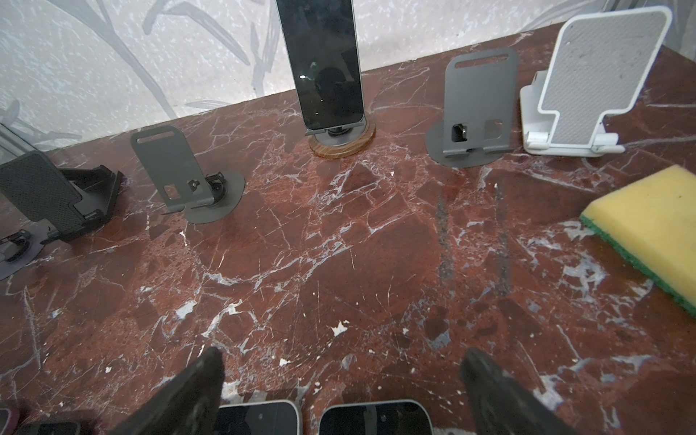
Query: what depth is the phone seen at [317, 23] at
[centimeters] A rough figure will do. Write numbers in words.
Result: twenty-three centimetres
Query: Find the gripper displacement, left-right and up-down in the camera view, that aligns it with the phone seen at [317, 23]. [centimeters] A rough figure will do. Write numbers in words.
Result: two centimetres left, fourteen centimetres up
